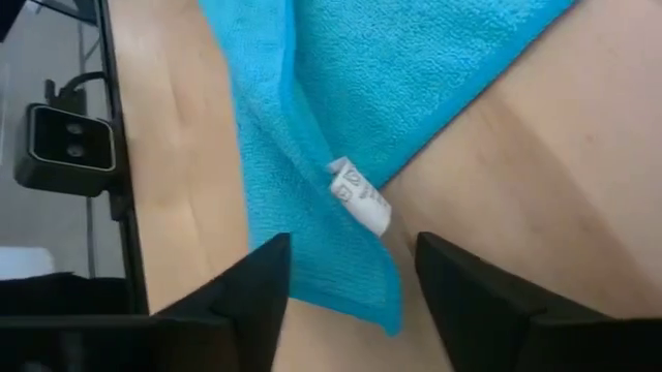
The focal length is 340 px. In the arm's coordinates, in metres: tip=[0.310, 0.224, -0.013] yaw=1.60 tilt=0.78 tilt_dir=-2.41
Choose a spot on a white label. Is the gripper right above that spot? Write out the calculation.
White label: at (361, 196)
Where the gripper would land: (373, 245)
Gap right in the picture ≈ 0.001 m
Gap up in the picture ≈ 0.016 m
Picture right, in the arm's axes = (cos(yaw), sin(yaw)) = (cos(1.60), sin(1.60)) = (-0.029, 1.000)
Picture up, in the arm's axes = (-sin(yaw), cos(yaw)) = (-1.000, -0.029)
Move = gap right · picture right + gap up · picture up = 0.001 · (-0.029, 1.000) + 0.016 · (-1.000, -0.029) = (-0.016, 0.001) m
Target = tip + move = (0.310, 0.224) + (-0.016, 0.001) = (0.294, 0.225) m
Length of the move = √((-0.016)² + 0.001²) = 0.016 m
Lined up (within 0.02 m)? 0.016 < 0.02, so yes
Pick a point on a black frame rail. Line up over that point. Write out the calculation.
Black frame rail: at (122, 157)
Where the gripper would land: (373, 245)
Gap right in the picture ≈ -0.182 m
Gap up in the picture ≈ 0.061 m
Picture right, in the arm's axes = (cos(yaw), sin(yaw)) = (cos(1.60), sin(1.60)) = (-0.029, 1.000)
Picture up, in the arm's axes = (-sin(yaw), cos(yaw)) = (-1.000, -0.029)
Move = gap right · picture right + gap up · picture up = -0.182 · (-0.029, 1.000) + 0.061 · (-1.000, -0.029) = (-0.056, -0.184) m
Target = tip + move = (0.310, 0.224) + (-0.056, -0.184) = (0.254, 0.040) m
Length of the move = √((-0.056)² + (-0.184)²) = 0.192 m
Lined up to begin with (within 0.02 m)? 0.192 ≥ 0.02, so no
